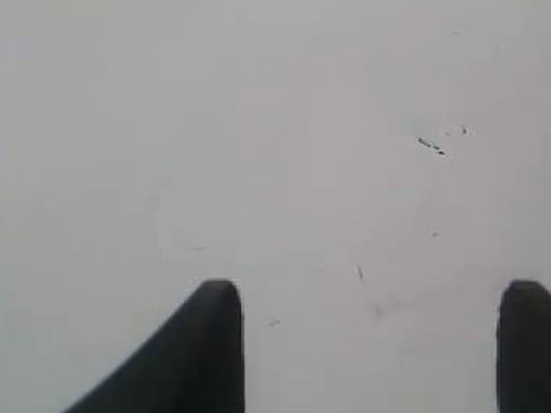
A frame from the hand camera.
- Determine the additional camera distance of the surface at (312, 118) over the surface at (500, 302).
A) 7.3 cm
B) 11.1 cm
- A)
- 20 cm — is the surface at (352, 289) closer than that to the camera?
A) Yes
B) No
- B)
- is the surface at (371, 246) further away than 47 cm from cam
A) Yes
B) No
- B)
- Compute the depth of the surface at (83, 284) in camera coordinates.
A) 30.4 cm
B) 19.4 cm
- A)
- how far is it the surface at (312, 118) to the surface at (83, 284)
A) 11.5 cm
B) 21.0 cm
C) 6.3 cm
- A)
- How far from the camera would you say the surface at (278, 161) is?
A) 32.9 cm
B) 59.2 cm
- A)
